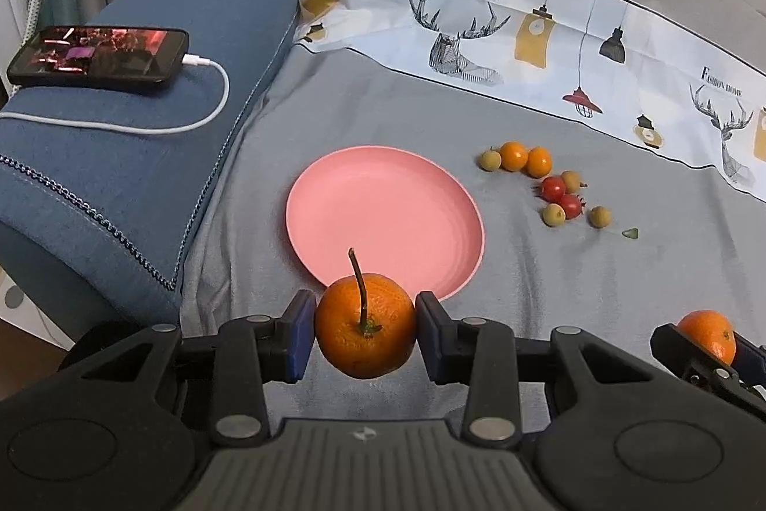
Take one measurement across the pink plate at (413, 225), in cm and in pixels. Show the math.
Real size ≈ 20.0 cm
Edges: (286, 205), (483, 234)
Apparent size = √((483 - 286)² + (234 - 205)²) = 199 px
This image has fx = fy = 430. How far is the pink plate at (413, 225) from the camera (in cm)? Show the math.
Distance = focal length · real size / apparent size = 430 · 20.0 / 199 = 43.2 cm
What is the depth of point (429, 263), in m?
0.419
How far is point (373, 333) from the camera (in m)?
0.128
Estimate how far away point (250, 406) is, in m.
0.066
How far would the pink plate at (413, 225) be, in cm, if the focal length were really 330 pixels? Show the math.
Distance = focal length · real size / apparent size = 330 · 20.0 / 199 = 33.2 cm
